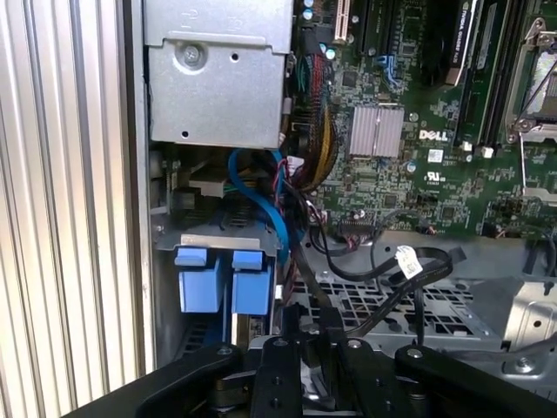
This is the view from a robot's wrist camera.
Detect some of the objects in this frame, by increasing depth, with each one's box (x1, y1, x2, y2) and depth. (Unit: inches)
multicolored wire bundle: [292, 54, 339, 192]; 8.8 in
black cable: [286, 214, 332, 307]; 9.2 in
black cable: [283, 181, 310, 231]; 9.9 in
black cable: [443, 333, 557, 362]; 10.2 in
black cable: [413, 287, 425, 346]; 10.8 in
silver heatsink: [349, 107, 405, 158]; 11.8 in
green motherboard: [312, 0, 557, 237]; 12.5 in
black cable: [370, 209, 429, 269]; 12.9 in
black cable: [309, 226, 359, 258]; 13.2 in
black cable: [310, 206, 451, 282]; 14.0 in
corrugated metal panel: [0, 0, 139, 418]; 15.3 in

